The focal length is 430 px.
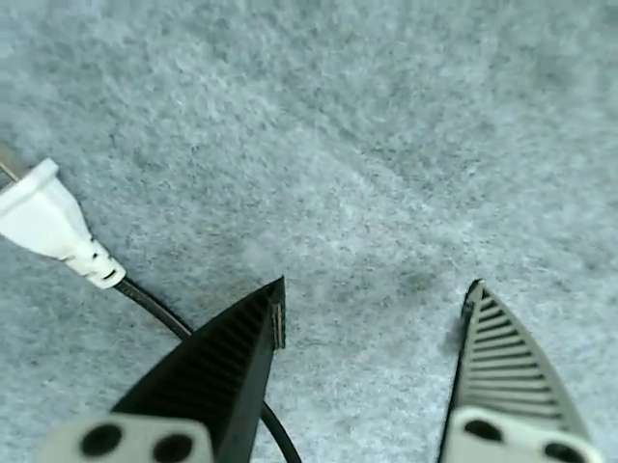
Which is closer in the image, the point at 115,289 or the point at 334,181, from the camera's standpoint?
the point at 334,181

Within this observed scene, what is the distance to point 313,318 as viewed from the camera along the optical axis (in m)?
0.15

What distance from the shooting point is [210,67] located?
10.0cm

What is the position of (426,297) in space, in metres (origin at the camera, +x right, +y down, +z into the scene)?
(0.037, 0.021, 0.139)

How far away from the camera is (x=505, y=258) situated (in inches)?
5.09

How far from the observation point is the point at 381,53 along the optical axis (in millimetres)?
97

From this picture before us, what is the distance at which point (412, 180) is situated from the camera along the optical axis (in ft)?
0.38

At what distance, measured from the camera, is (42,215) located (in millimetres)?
112

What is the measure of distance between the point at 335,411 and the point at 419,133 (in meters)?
0.12

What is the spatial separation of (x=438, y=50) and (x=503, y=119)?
0.078 ft

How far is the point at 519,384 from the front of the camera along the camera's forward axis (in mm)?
87

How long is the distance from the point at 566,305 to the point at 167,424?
0.12 meters

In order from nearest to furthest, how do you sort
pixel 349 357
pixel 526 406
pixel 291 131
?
pixel 526 406 → pixel 291 131 → pixel 349 357

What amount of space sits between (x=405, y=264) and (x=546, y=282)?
0.143 feet

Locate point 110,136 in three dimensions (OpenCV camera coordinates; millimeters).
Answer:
(-50, -24, 111)

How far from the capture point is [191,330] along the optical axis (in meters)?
0.15

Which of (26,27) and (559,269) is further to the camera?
(559,269)

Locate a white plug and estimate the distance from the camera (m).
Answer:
(48, 227), 0.114 m
